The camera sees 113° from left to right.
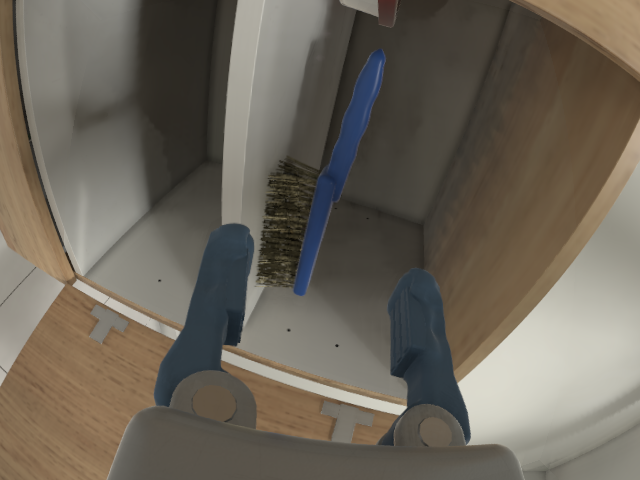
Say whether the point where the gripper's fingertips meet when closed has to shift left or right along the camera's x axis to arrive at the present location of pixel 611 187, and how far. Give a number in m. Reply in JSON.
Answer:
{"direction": "right", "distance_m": 0.185}

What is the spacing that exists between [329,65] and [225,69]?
0.851ft

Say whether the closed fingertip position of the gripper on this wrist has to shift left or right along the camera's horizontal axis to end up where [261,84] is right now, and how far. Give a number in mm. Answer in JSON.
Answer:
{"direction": "left", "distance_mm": 41}

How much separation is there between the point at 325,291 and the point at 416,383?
0.38 meters

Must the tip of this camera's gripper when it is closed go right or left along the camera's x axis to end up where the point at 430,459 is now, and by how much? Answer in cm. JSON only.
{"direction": "right", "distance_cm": 1.6}

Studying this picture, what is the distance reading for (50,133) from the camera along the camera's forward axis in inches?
10.13

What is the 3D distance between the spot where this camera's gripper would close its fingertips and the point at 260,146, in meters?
0.16

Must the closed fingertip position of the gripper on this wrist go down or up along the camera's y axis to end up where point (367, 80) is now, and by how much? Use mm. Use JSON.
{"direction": "up", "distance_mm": 140}

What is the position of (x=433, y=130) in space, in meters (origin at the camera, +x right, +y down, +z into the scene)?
(0.198, -0.191, 0.522)

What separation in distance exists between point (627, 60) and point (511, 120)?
245mm

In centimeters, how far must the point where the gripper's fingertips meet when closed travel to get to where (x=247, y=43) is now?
14.7

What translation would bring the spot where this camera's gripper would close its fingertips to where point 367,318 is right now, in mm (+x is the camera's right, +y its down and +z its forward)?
(64, 96, 316)

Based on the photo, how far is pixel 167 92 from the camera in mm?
447

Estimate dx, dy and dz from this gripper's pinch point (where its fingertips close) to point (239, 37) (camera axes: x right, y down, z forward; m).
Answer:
(-0.051, -0.135, 0.045)

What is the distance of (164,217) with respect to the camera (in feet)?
1.67

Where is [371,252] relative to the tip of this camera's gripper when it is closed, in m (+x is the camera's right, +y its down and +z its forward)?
(0.085, 0.009, 0.424)

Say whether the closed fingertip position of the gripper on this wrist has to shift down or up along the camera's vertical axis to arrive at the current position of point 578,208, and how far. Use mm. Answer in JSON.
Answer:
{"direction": "up", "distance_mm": 34}

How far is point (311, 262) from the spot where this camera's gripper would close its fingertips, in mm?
227

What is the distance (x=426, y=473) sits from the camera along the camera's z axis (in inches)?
1.61

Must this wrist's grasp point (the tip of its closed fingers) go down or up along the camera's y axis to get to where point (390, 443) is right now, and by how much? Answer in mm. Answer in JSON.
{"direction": "down", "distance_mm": 36}
